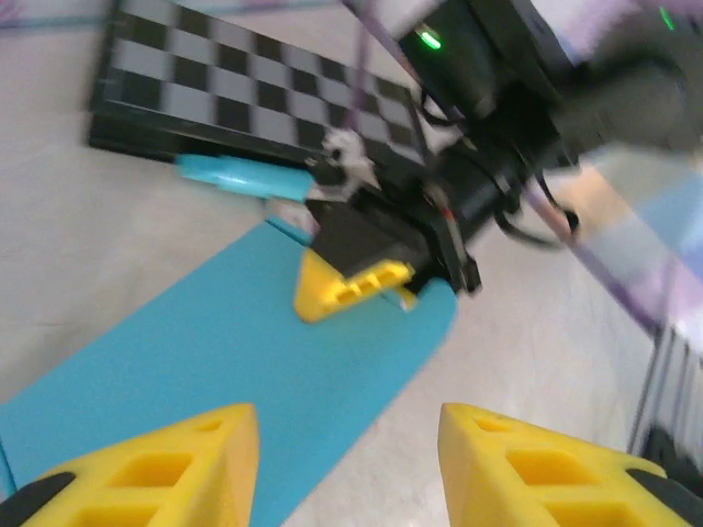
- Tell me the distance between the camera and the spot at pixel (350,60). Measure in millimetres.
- 625mm
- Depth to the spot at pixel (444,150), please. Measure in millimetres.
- 263mm
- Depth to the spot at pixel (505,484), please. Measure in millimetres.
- 60mm
